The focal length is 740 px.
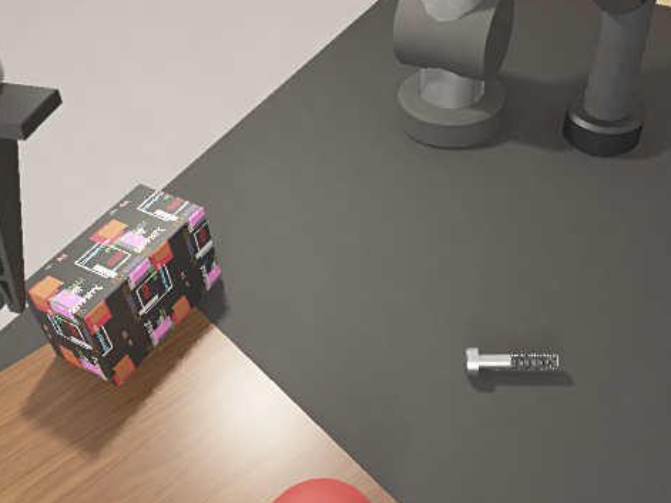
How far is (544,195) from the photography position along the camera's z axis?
2.298ft

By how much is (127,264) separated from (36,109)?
32.4 centimetres

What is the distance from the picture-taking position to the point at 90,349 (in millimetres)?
557

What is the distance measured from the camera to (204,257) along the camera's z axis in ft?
2.041

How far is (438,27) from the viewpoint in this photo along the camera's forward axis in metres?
0.690

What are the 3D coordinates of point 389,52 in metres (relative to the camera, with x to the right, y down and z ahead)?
(0.067, -0.245, 0.908)

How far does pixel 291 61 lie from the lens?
2.364 metres

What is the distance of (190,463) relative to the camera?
527mm

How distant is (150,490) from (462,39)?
0.468 m

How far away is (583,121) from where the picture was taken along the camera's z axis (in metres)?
0.722

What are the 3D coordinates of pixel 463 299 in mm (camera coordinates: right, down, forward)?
(108, 41, 616)

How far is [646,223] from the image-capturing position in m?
0.664

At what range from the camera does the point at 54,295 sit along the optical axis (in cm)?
54.0

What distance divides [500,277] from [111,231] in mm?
321

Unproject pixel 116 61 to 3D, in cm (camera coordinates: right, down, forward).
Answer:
(-70.9, -61.4, 244.0)
